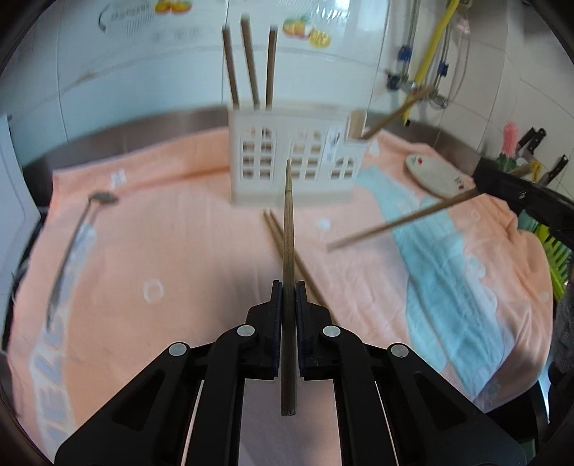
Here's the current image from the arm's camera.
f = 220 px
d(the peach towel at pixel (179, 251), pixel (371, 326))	23 cm
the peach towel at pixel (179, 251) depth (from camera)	24 cm
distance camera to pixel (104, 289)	18 cm
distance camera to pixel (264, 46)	28 cm
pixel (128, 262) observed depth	21 cm
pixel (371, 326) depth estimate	20 cm
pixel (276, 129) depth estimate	24 cm
